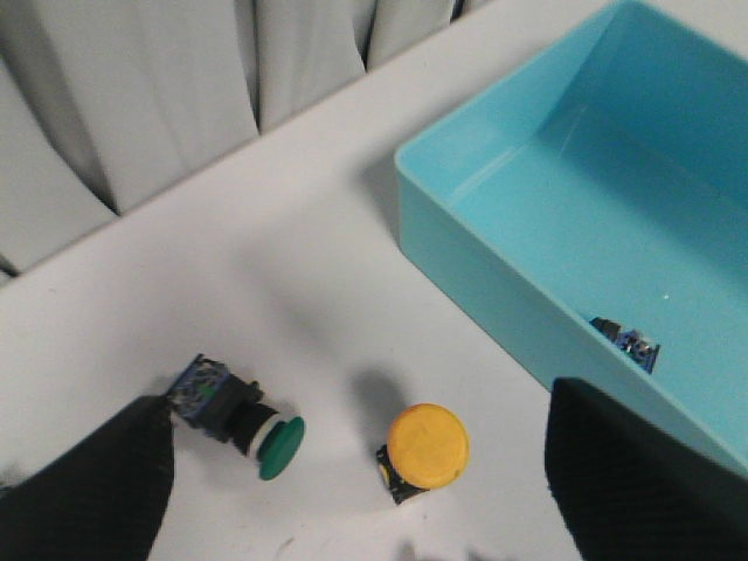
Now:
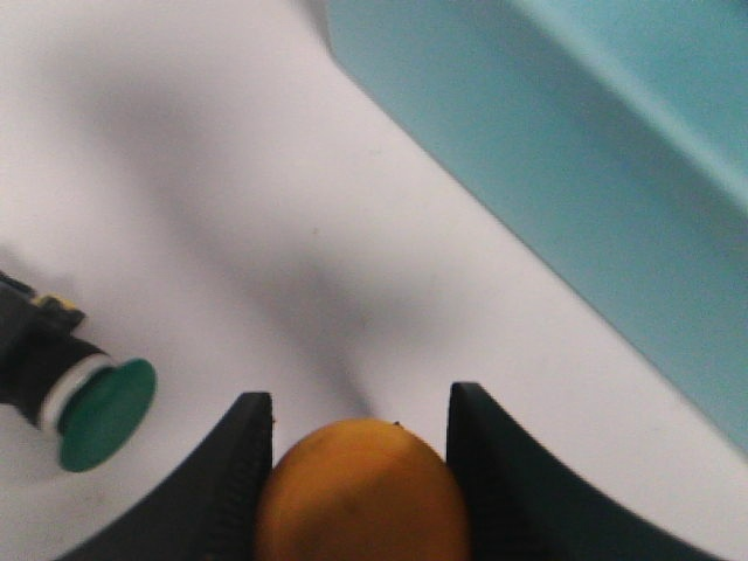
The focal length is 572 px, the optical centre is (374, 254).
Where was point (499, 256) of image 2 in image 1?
[498, 350]
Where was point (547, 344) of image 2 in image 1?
[528, 404]
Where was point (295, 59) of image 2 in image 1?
[375, 232]
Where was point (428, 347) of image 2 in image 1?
[455, 404]
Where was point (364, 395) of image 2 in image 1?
hidden
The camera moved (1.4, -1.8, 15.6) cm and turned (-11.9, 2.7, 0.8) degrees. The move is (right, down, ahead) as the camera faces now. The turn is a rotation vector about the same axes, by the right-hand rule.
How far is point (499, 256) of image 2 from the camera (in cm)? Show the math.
In image 1: (498, 350)
Lens distortion: small
Corrected for the turn = (498, 350) rotated by (11.9, -2.7, -0.8) degrees = (469, 228)
Disparity in x = 469 - 499 = -30 px
Pixels from centre = 469 - 374 = 95 px
Depth = (focal length × move right - pixels from centre × move ahead) / disparity = (572 × 1.4 - 95 × 15.6) / (-30) = (800.8 - 1482) / (-30) = -681.2 / (-30) = 22.7 cm
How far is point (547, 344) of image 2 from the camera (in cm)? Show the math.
In image 1: (528, 404)
Lens distortion: small
Corrected for the turn = (528, 404) rotated by (11.9, -2.7, -0.8) degrees = (496, 279)
Disparity in y = 279 - 344 = -65 px
Pixels from centre = 279 - 254 = 25 px
Depth = (focal length × move down - pixels from centre × move ahead) / disparity = (572 × (-1.8) - 25 × 15.6) / (-65) = (-1029.6 - 390) / (-65) = -1419.6 / (-65) = 21.8 cm
